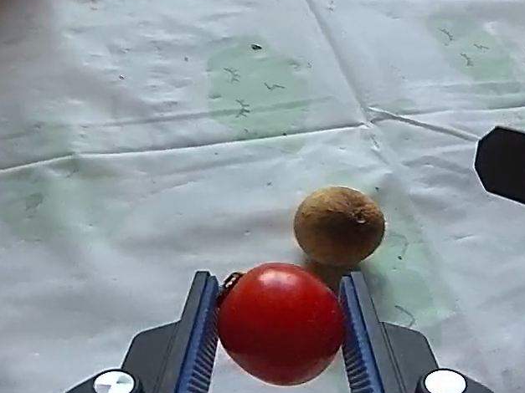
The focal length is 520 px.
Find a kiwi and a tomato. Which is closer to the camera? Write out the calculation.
Kiwi: at (337, 225), depth ≈ 15.1 cm
Tomato: at (281, 324), depth ≈ 10.5 cm
Depths: 10.5 < 15.1
Answer: tomato
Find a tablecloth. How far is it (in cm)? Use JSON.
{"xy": [156, 81], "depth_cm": 21.7}
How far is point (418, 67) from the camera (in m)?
0.241
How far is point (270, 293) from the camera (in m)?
0.108
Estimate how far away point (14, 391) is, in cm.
12.3
